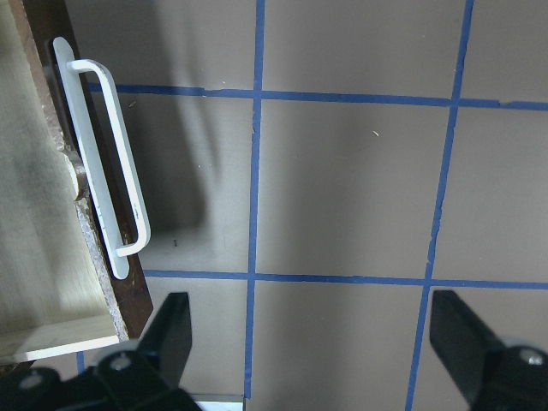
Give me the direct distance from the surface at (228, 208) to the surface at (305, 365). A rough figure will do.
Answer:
Approx. 10 inches.
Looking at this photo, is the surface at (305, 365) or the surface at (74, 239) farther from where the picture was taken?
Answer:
The surface at (305, 365).
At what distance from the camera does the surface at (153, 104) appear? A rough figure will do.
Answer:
Approx. 19 inches.
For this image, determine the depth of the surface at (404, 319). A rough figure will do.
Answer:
Approx. 22 inches.
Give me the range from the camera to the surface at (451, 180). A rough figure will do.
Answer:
Approx. 20 inches.
